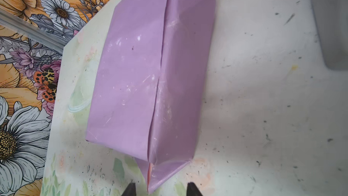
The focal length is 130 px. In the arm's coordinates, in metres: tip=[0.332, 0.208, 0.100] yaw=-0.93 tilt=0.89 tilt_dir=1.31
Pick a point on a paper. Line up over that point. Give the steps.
Paper: at (129, 84)
Going straight down, the gripper lands at: (201, 169)
Offset right in the picture ~ -0.046 m
Offset up in the picture ~ 0.092 m
Picture right, in the arm's axes = (cos(yaw), sin(yaw)) = (cos(-0.93), sin(-0.93)) = (0.598, -0.802)
Picture up, in the arm's axes = (-sin(yaw), cos(yaw)) = (0.802, 0.598)
Move = offset right * picture right + offset up * picture up = -0.046 * (0.598, -0.802) + 0.092 * (0.802, 0.598) = (0.046, 0.092) m
Goal = tip + move = (0.332, 0.208) + (0.046, 0.092) = (0.378, 0.300) m
Length of the move = sqrt(0.046**2 + 0.092**2) = 0.103 m
Already lined up (within 0.02 m)? 0.103 >= 0.02, so no
